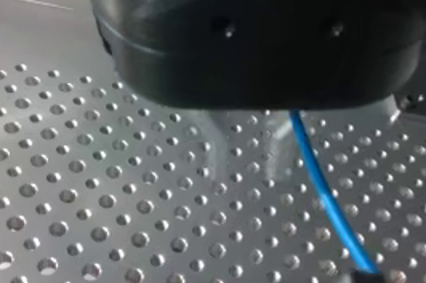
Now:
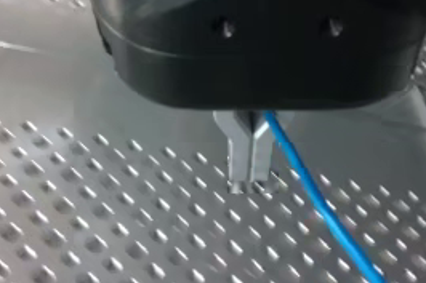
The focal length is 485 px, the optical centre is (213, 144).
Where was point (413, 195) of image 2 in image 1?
[357, 127]
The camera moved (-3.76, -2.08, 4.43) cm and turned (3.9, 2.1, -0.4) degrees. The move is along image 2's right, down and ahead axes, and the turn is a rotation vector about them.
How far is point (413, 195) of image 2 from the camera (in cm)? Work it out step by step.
In image 1: (357, 127)
Lens distortion: small
Corrected for the turn = (357, 127) rotated by (-3.9, -2.1, 0.4) degrees = (338, 161)
Parallax in x = 338 - 413 = -75 px
Pixels from centre = 338 - 213 = 125 px
Depth = (focal length * move right - pixels from centre * move ahead) / parallax = (485 * (-3.76) - 125 * 4.43) / (-75) = (-1823.6 - 553.75) / (-75) = -2377.35 / (-75) = 31.7 cm
